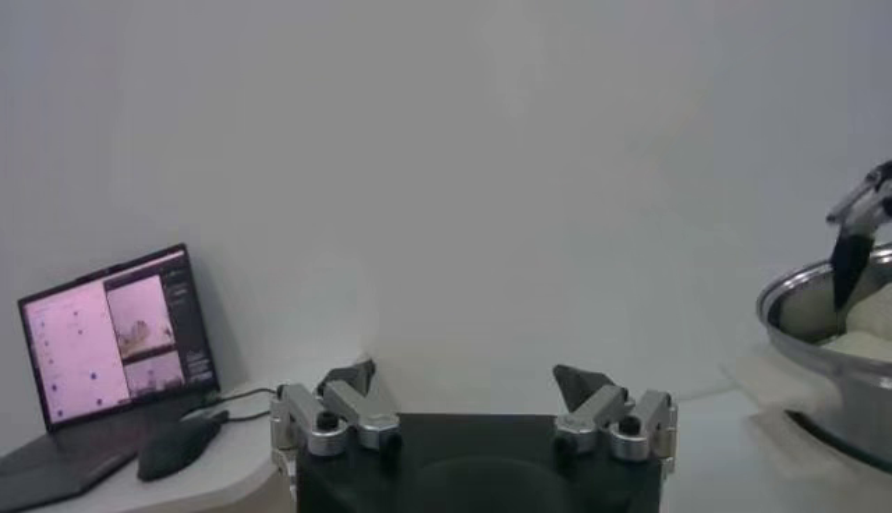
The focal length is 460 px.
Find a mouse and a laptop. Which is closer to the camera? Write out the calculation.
Mouse: pixel (174, 448), depth: about 49.6 cm
Laptop: pixel (116, 338), depth: about 77.5 cm
Compare the depths: 49.6 < 77.5
Answer: mouse
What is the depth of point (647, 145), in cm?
64.0
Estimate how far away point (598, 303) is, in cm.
68.2
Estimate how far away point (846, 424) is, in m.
0.30
